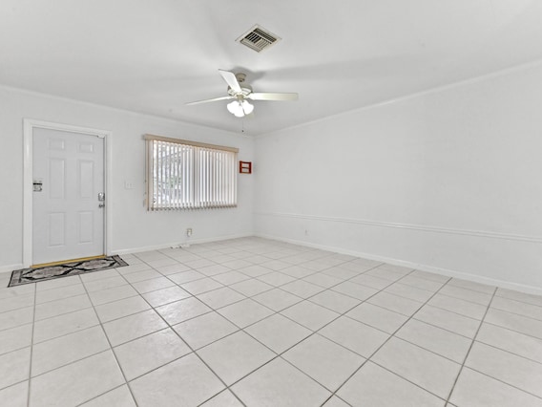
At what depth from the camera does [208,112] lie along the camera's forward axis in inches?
177

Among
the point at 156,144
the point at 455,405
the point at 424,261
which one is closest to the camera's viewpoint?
the point at 455,405

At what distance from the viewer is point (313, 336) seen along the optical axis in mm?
2058

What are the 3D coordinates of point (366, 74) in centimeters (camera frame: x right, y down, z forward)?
(115, -157, 319)

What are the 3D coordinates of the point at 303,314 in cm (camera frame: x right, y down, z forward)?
(30, 104, 242)

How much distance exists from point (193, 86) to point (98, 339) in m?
3.05

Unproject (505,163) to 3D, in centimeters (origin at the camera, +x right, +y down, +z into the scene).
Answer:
(277, -47, 321)

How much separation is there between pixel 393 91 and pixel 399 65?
79cm

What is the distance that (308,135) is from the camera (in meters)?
5.32

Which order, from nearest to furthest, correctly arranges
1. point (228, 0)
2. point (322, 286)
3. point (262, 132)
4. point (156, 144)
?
point (228, 0)
point (322, 286)
point (156, 144)
point (262, 132)

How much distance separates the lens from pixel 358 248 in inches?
181

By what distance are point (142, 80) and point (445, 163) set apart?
4.18 meters

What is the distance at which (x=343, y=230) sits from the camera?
4.82 m

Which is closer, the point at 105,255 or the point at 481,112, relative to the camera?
the point at 481,112

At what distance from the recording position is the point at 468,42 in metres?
2.57

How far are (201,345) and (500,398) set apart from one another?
183cm

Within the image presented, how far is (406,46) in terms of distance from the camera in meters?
2.61

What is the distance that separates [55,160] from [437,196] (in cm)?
568

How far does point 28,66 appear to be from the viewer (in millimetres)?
2837

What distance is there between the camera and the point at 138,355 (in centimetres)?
173

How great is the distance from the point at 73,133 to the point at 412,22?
472 centimetres

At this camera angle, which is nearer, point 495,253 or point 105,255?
point 495,253
